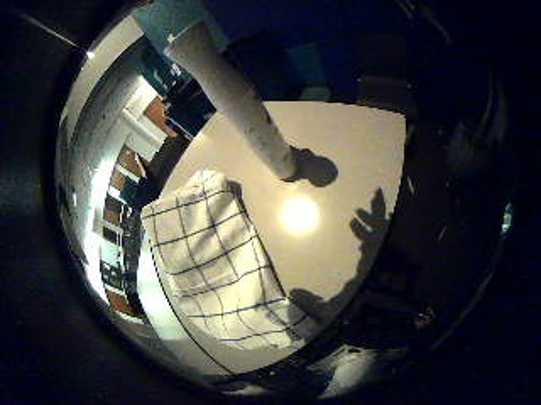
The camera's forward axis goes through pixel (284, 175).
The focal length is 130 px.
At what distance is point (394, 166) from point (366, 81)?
0.99 metres

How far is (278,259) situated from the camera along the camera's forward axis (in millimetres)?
177

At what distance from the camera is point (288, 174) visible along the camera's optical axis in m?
0.23

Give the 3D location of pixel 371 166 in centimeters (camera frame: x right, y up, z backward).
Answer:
(14.4, 0.7, -18.9)

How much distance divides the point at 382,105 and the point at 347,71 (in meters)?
0.59

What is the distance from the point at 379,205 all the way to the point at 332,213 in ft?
0.24

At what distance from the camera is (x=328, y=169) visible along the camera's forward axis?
219 mm

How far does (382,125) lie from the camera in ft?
0.69

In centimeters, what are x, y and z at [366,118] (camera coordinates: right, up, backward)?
(17.4, 11.1, -23.4)

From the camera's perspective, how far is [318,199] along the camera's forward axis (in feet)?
0.66

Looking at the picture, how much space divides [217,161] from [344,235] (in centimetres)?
39.3

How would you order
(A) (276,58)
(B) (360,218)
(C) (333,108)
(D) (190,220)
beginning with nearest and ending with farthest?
(B) (360,218)
(D) (190,220)
(C) (333,108)
(A) (276,58)

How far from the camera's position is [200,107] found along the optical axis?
179.7 centimetres

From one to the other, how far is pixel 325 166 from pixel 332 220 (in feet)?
0.31

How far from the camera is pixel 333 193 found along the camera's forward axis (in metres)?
0.20

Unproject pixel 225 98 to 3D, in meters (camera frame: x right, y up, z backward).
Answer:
(-0.065, 0.078, -0.120)

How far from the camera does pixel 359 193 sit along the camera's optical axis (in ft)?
0.59

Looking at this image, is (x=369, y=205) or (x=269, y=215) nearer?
(x=369, y=205)

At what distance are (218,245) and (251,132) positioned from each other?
19.2 cm

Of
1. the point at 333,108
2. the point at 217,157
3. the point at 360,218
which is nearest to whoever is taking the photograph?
the point at 360,218

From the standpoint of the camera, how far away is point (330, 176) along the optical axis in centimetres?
21.2

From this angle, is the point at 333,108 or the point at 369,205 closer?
the point at 369,205

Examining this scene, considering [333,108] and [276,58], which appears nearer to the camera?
[333,108]
